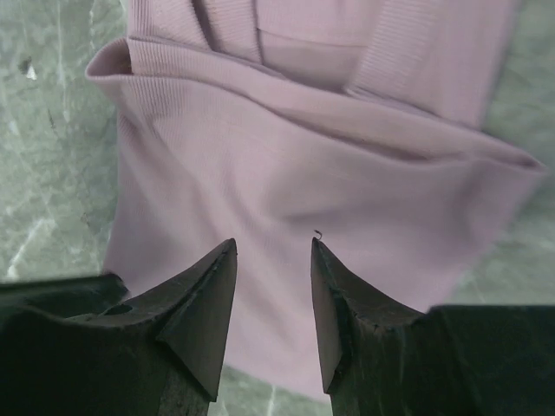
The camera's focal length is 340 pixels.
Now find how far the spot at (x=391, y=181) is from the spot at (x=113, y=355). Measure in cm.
14.6
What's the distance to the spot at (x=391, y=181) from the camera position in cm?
16.8
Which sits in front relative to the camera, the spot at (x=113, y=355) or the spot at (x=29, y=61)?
spot at (x=113, y=355)
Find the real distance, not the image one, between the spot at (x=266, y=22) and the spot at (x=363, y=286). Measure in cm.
13.9
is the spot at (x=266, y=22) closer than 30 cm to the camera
Yep
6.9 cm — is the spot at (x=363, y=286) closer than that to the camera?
Nope
